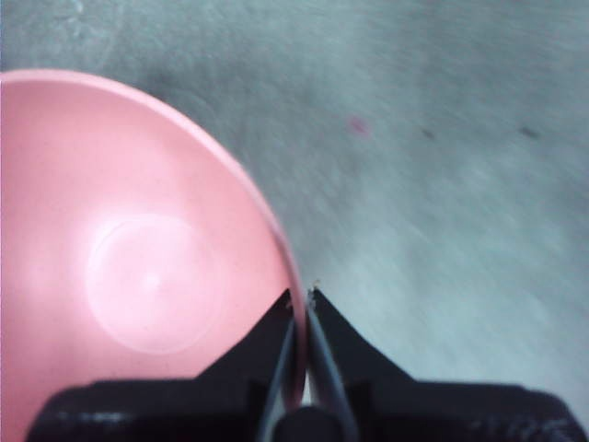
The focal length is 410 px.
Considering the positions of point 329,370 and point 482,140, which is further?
point 482,140

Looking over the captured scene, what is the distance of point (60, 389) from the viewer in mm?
161

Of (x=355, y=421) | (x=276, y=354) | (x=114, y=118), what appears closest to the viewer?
(x=355, y=421)

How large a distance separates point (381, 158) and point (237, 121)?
83 mm

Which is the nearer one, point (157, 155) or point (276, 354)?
point (276, 354)

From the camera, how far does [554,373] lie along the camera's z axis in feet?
0.766

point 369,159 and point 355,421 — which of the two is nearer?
point 355,421

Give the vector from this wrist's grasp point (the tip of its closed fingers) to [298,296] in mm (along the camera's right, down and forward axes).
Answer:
(-1, -4, -16)

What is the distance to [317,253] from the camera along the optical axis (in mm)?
231

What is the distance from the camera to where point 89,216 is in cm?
16.7

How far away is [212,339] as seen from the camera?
172 mm

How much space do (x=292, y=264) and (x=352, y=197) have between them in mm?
124

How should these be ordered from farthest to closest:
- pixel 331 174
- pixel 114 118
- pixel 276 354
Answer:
pixel 331 174 > pixel 114 118 > pixel 276 354

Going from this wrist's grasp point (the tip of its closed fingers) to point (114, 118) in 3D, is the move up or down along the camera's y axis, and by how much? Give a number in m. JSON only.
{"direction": "up", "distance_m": 0.059}

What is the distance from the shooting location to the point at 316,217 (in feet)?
0.760

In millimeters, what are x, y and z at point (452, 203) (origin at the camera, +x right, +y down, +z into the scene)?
(84, -9, 233)

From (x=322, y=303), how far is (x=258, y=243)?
42mm

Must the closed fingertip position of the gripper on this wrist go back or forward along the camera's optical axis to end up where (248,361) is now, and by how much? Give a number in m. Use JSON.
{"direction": "back", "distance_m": 0.047}

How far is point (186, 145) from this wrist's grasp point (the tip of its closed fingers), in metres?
0.065

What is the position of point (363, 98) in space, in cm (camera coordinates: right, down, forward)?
(3.4, -6.8, 23.2)

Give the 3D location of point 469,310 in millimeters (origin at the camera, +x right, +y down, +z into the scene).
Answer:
(94, 51, 233)

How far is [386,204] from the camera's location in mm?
233

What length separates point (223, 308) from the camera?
172 millimetres

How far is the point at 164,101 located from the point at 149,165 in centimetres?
9.0

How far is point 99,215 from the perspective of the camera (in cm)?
16.7

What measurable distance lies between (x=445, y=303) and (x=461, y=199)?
0.059 metres

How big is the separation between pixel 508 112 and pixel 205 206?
17.9 centimetres
